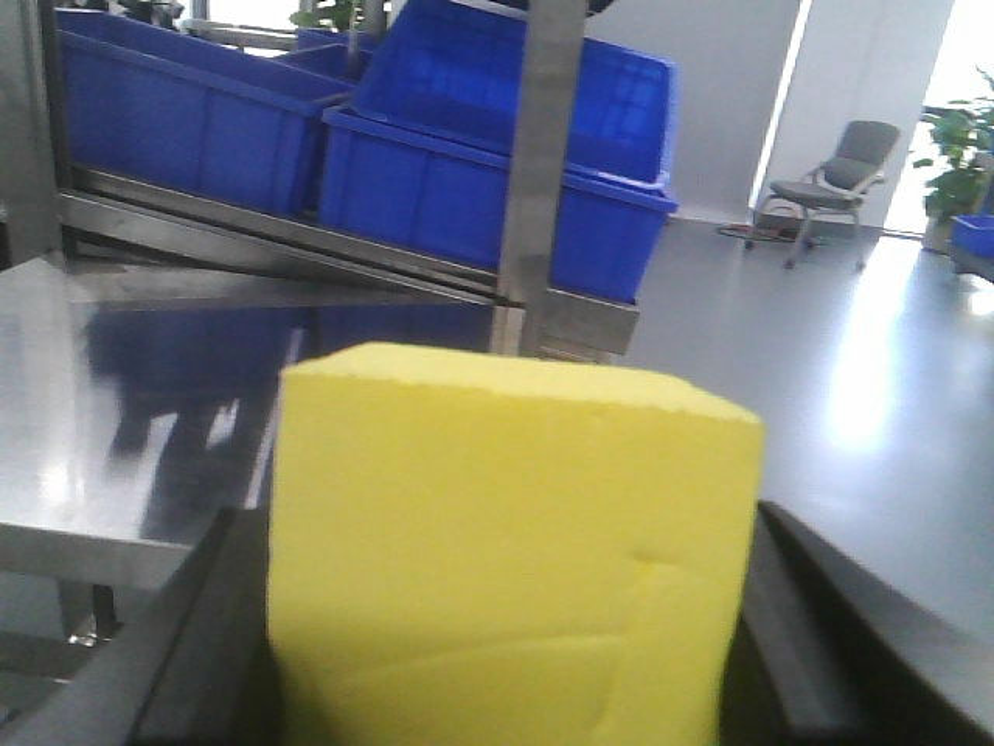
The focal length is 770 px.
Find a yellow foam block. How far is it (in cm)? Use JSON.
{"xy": [507, 546], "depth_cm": 7.9}
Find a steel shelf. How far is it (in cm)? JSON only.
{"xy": [125, 389], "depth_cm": 66.3}
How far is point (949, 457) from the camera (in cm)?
244.8
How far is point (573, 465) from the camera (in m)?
0.078
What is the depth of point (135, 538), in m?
0.454
